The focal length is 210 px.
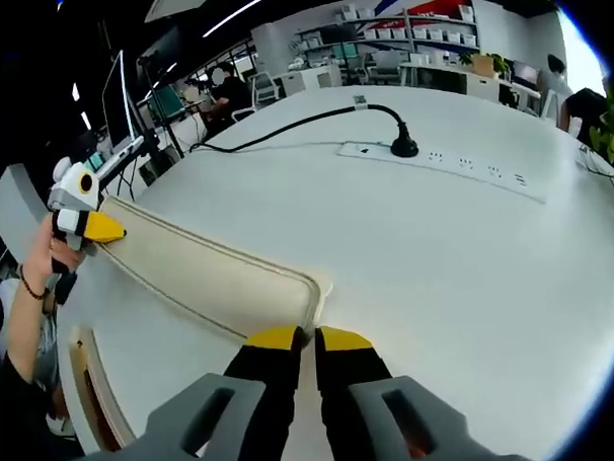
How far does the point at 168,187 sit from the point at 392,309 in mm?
436

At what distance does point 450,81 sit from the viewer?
5.601 ft

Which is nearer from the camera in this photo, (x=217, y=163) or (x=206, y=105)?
(x=217, y=163)

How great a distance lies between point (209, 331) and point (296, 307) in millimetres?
73

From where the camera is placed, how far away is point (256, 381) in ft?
0.19

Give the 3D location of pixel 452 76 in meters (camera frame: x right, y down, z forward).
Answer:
(1.724, -1.841, 1.599)

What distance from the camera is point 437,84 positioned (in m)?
2.01

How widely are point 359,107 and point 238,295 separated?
0.24 metres

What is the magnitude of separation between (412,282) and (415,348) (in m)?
0.05

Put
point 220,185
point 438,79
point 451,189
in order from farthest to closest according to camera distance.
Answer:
point 438,79 > point 220,185 > point 451,189

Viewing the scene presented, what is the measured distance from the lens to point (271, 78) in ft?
8.53

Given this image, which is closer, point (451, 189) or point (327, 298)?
point (327, 298)

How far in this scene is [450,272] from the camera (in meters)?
0.13

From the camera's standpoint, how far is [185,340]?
134 mm

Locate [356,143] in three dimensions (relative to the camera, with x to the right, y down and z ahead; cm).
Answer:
(7.2, -12.8, 29.2)

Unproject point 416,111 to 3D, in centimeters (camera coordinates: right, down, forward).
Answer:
(23.4, -25.4, 36.4)

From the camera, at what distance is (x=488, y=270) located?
4.56 inches

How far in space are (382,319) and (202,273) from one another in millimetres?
135

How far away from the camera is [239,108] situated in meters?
1.74

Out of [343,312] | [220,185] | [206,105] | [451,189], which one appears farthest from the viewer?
[206,105]

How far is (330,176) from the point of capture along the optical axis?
0.24 metres

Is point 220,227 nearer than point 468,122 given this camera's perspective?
Yes

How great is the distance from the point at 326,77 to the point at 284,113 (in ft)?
10.14
